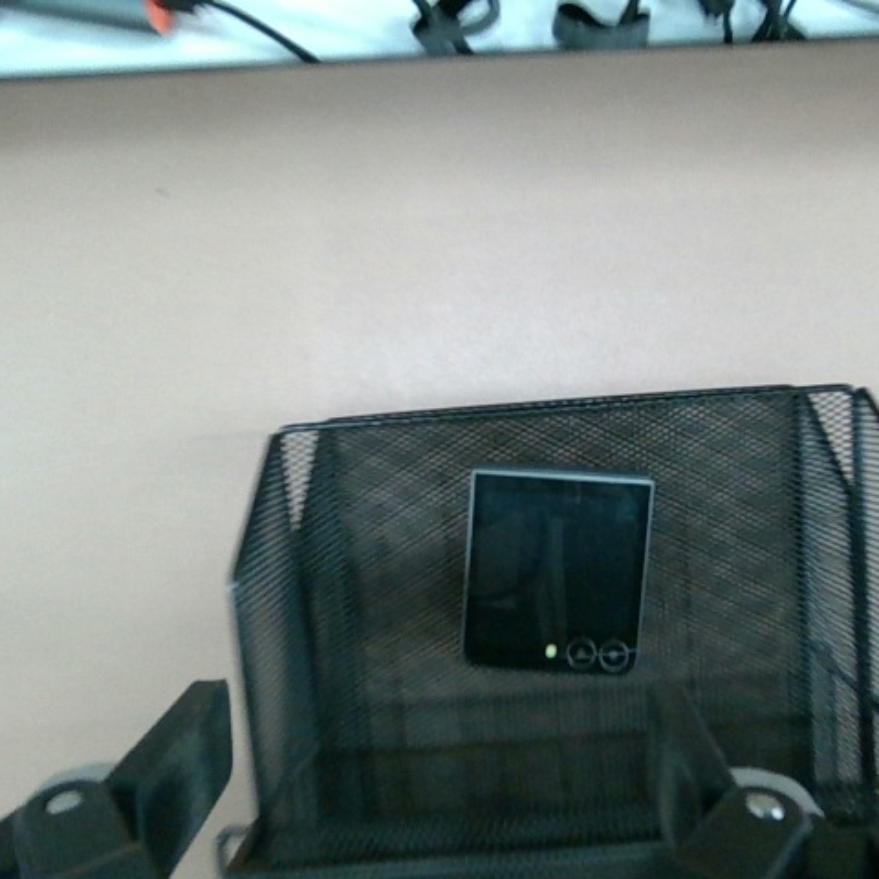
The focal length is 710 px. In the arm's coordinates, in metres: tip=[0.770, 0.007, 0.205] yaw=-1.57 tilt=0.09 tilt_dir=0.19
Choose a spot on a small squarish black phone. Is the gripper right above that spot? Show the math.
Small squarish black phone: pixel (559, 574)
Going straight down, the gripper lands at: (467, 578)
Gap right in the image ≈ 0.037 m
Gap up in the image ≈ 0.002 m
Image right, in the arm's axes = (cos(yaw), sin(yaw)) = (cos(-1.57), sin(-1.57)) = (0.001, -1.000)
Image up, in the arm's axes = (-sin(yaw), cos(yaw)) = (1.000, 0.001)
Move = gap right × image right + gap up × image up = 0.037 × (0.001, -1.000) + 0.002 × (1.000, 0.001) = (0.002, -0.037) m
Goal = tip + move = (0.770, 0.007) + (0.002, -0.037) = (0.772, -0.030) m
Length of the move = √(0.002² + (-0.037)²) = 0.037 m
Lined up (within 0.02 m)? 0.037 ≥ 0.02, so no
